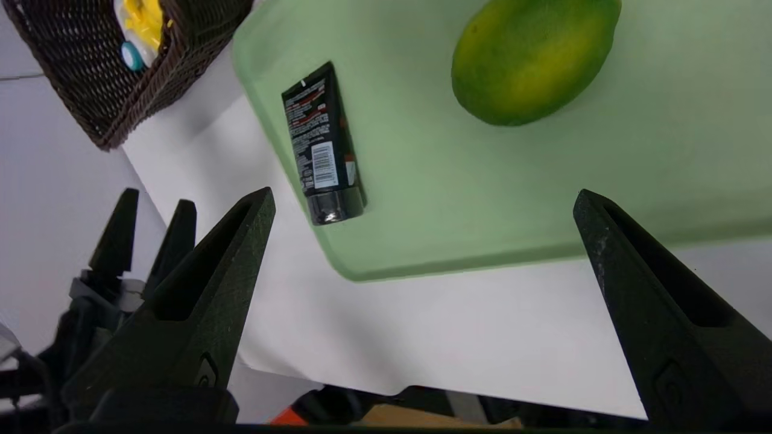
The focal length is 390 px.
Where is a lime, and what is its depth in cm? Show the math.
Location: (531, 56)
Endpoints: (452, 63), (603, 63)
Size in pixels = 603 - 452 = 151 px
Physical size ≈ 7.0 cm
Distance from the camera = focal length × physical size / size in pixels = 390 × 7.0 / 151 = 18.1 cm
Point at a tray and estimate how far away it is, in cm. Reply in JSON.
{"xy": [452, 252], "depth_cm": 32.6}
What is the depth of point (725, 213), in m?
0.203
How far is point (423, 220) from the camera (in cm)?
33.1
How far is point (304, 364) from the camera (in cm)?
59.6
